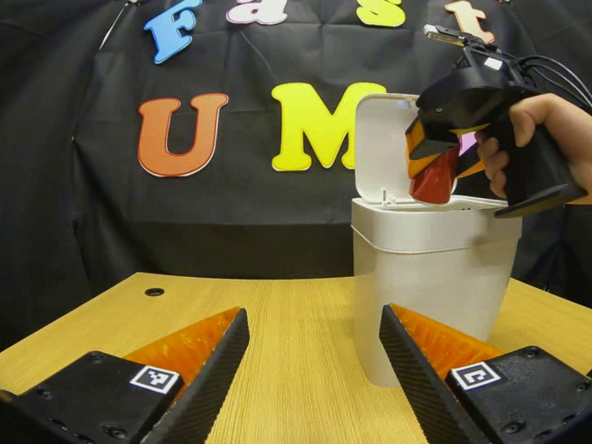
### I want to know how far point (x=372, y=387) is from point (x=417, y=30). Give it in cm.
107.7

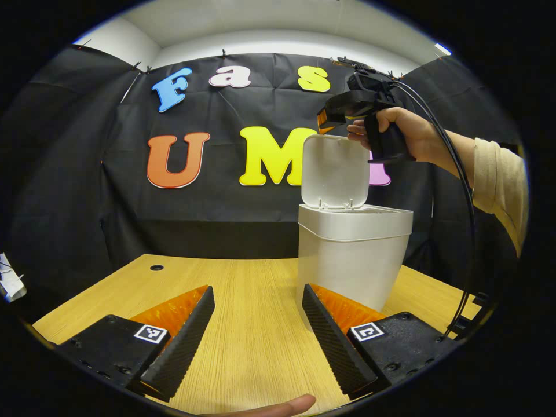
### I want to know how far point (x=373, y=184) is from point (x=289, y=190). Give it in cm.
38.6

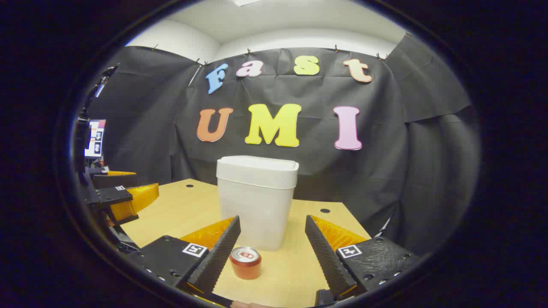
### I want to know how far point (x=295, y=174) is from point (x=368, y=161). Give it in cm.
64.1

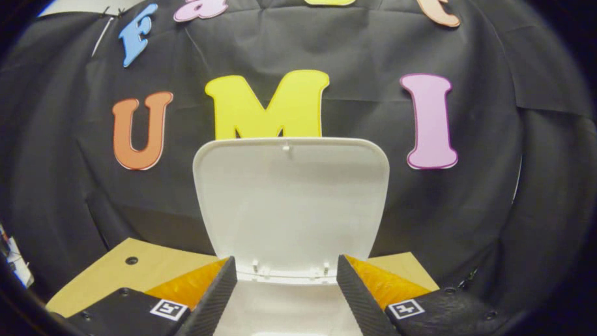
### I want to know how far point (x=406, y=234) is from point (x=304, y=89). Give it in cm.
59.6

